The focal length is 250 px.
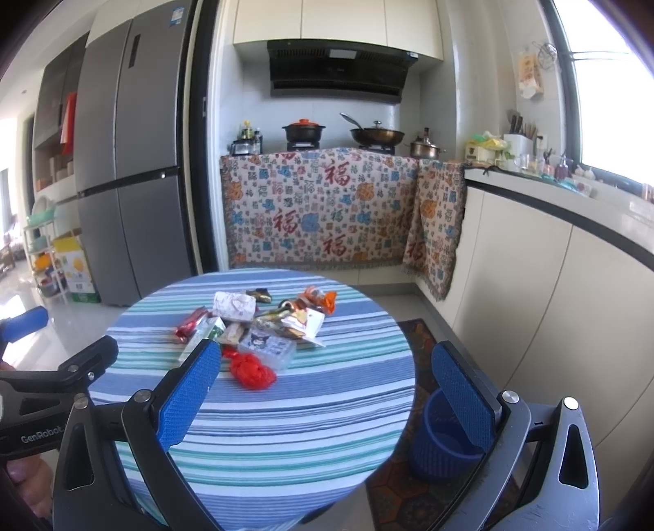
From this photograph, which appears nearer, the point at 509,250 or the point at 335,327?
the point at 335,327

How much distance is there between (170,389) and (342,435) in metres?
0.282

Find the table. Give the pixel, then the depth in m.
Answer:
[286, 429], 0.284 m

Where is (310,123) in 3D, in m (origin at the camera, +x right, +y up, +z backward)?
(-0.079, 0.800, -1.199)

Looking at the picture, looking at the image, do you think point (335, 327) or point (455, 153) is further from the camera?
point (455, 153)

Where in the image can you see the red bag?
(251, 370)

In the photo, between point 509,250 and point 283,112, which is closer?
point 509,250

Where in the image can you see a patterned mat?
(413, 482)

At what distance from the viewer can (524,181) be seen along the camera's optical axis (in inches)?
20.53

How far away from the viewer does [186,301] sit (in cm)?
55.6

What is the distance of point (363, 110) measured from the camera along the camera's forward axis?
4.726ft

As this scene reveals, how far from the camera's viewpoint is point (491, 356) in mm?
710

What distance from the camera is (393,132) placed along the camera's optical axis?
117.1cm

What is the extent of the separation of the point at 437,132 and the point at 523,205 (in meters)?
0.999

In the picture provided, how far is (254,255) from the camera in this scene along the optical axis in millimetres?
1209

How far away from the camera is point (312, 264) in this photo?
1.260 m

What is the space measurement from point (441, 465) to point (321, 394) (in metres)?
0.409

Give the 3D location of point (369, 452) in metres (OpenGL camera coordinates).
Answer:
(0.056, -0.229, -0.253)

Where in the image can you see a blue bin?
(442,437)

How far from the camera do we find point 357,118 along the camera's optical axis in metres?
1.461

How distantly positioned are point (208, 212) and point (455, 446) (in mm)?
1316
